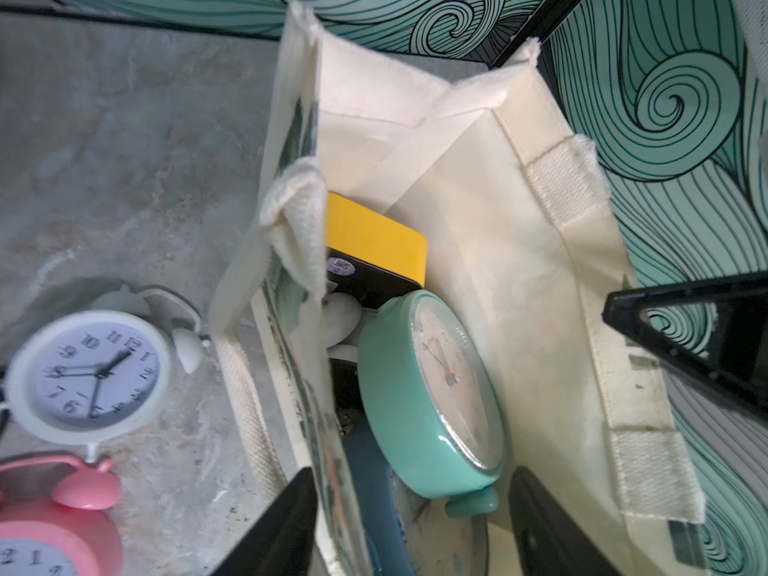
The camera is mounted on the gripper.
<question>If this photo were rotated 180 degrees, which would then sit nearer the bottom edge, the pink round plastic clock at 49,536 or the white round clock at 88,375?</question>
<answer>the white round clock</answer>
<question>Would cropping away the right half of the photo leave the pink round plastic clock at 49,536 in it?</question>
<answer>yes</answer>
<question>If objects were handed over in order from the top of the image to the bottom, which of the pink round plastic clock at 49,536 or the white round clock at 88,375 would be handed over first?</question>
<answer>the white round clock</answer>
